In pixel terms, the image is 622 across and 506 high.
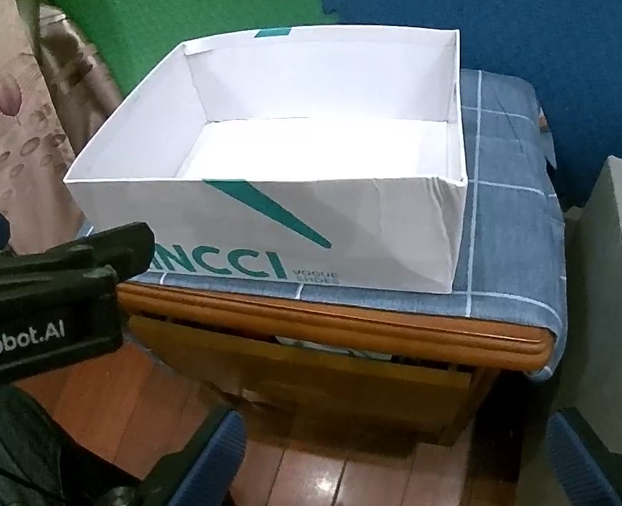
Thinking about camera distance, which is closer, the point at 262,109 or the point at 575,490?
the point at 575,490

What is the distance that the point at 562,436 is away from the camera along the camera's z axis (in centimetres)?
8.3

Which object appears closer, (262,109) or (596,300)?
(596,300)

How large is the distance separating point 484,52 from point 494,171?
0.252 meters

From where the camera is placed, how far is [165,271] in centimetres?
36.0

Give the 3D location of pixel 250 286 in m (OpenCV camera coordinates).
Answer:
(-0.049, 0.026, 0.333)

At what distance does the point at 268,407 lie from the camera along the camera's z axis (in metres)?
0.764

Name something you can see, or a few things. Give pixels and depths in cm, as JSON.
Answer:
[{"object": "drawer", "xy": [333, 372], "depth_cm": 40.8}, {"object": "blue checked cloth", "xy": [505, 201], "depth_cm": 34.8}, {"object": "empty white shoebox", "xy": [292, 221], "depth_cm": 26.3}]

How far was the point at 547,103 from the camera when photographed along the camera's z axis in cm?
51.9

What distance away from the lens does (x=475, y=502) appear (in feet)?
1.909

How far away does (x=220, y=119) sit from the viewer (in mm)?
487

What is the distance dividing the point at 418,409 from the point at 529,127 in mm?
354

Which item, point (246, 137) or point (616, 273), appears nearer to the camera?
point (616, 273)

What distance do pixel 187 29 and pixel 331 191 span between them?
60.8 centimetres

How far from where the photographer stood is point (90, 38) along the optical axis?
2.384 feet

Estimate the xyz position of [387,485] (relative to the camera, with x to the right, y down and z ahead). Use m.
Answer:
(0.118, 0.398, 0.635)

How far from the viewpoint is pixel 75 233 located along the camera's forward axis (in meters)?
0.791

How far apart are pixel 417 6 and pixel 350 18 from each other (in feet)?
0.337
